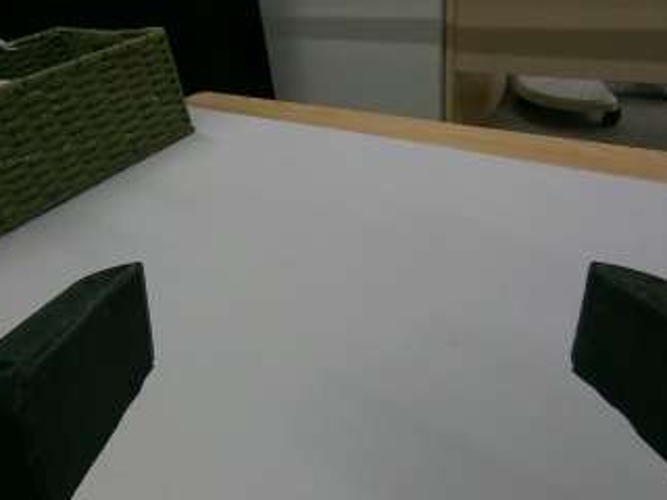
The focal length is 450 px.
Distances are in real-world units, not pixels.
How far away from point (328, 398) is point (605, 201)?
258mm

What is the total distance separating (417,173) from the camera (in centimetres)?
41.1

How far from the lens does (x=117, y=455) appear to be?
0.228m

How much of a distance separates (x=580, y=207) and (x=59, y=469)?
362 mm

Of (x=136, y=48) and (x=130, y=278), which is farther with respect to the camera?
(x=136, y=48)

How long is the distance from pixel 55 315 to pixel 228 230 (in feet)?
1.032

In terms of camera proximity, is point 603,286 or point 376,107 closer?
point 603,286

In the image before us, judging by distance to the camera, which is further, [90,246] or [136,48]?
[136,48]

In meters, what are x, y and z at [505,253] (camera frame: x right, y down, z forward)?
(0.117, 0.002, 0.313)

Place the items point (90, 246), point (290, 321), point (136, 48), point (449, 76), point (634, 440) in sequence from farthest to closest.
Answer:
1. point (449, 76)
2. point (136, 48)
3. point (90, 246)
4. point (290, 321)
5. point (634, 440)

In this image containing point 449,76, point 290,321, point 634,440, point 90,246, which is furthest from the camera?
point 449,76

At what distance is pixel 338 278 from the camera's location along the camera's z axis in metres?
0.316

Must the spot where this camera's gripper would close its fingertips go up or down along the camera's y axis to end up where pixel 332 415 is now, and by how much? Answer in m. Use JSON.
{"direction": "down", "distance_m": 0.079}

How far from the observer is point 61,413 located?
64mm

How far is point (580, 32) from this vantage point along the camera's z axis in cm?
121.5

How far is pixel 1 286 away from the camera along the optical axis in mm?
357

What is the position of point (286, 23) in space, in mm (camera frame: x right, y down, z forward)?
(-172, -825, 1641)

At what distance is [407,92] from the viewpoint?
5.108 feet

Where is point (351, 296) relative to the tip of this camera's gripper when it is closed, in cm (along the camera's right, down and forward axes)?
(0.6, 2.4, 18.7)

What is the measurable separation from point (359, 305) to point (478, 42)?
4.402 ft

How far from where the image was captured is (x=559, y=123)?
1745mm

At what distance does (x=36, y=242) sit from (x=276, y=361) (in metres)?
0.284

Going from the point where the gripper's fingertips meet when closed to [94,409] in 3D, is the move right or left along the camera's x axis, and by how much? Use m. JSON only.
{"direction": "left", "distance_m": 0.044}

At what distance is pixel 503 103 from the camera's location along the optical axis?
195.6cm

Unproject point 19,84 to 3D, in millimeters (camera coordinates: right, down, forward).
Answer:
(-284, -150, 398)

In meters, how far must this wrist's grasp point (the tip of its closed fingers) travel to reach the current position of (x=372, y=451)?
0.136

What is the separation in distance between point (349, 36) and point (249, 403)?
153.6 centimetres
